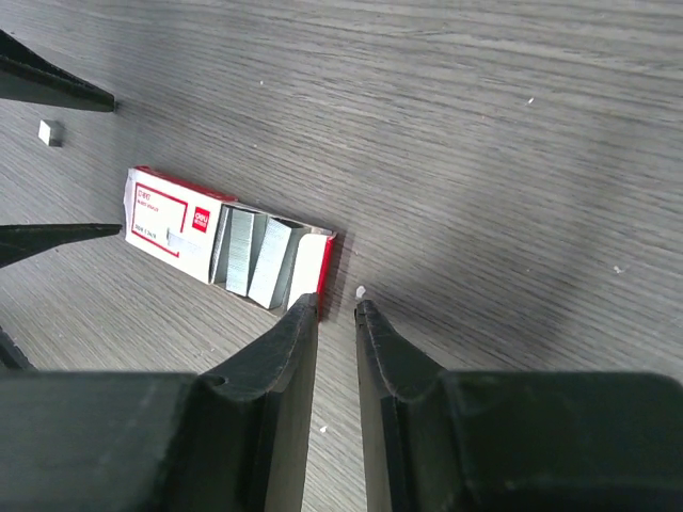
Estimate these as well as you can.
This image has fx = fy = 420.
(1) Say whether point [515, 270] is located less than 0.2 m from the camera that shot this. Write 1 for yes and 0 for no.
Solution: 1
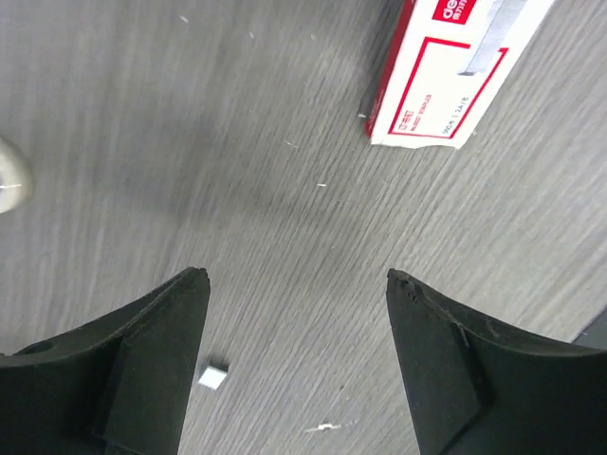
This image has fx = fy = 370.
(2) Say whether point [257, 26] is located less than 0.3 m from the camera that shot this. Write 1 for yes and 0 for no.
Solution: 1
